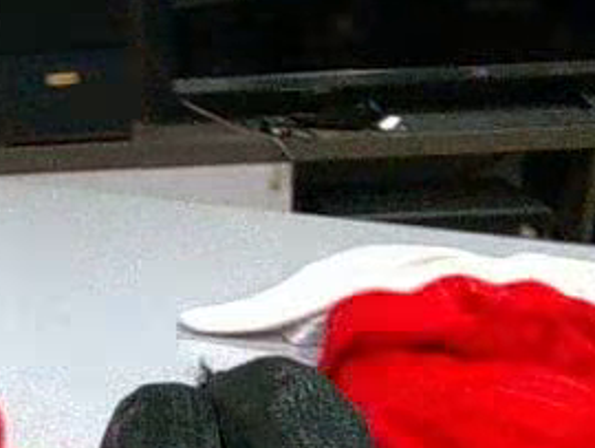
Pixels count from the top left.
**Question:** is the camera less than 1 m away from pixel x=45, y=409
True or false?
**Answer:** true

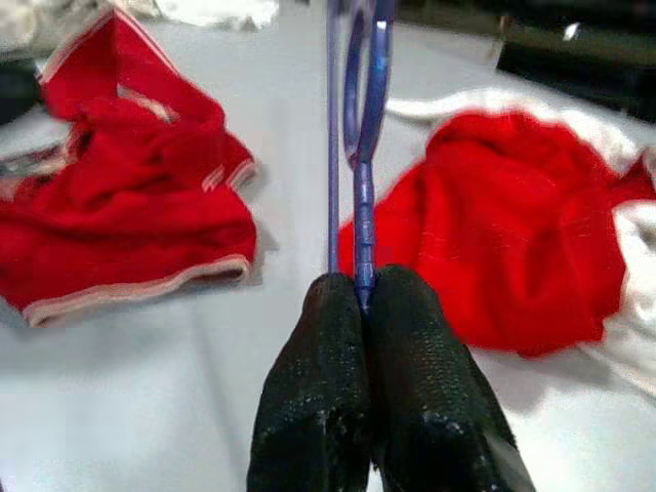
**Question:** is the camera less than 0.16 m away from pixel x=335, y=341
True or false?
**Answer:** true

